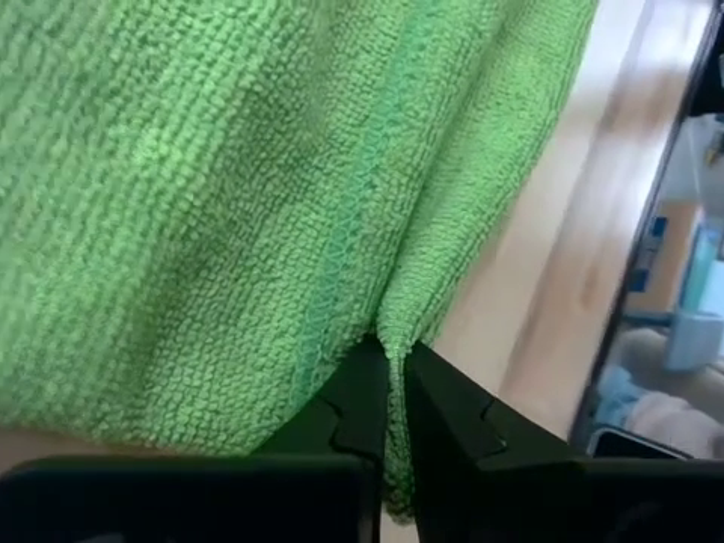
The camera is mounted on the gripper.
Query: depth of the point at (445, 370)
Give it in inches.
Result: 3.4 inches
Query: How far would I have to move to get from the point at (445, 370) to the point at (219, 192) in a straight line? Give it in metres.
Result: 0.055 metres
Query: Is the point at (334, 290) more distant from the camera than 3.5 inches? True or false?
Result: true
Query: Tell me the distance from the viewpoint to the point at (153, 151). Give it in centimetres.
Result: 8.6 centimetres
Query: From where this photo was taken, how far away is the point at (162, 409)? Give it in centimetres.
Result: 9.6 centimetres
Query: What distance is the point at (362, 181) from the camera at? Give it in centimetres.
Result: 11.7 centimetres
